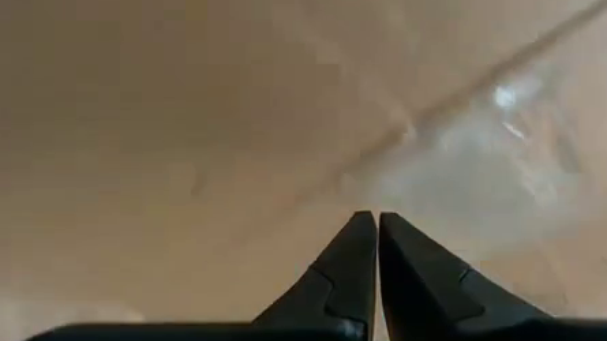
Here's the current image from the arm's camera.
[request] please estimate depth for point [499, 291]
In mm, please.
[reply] 65 millimetres
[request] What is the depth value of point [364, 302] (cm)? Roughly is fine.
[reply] 6 centimetres
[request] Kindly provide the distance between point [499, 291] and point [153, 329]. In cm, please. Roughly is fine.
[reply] 5 centimetres
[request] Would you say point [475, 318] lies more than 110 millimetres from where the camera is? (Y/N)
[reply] N
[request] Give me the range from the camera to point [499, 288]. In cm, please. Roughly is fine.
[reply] 7 centimetres
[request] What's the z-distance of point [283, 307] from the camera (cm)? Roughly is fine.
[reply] 6 centimetres
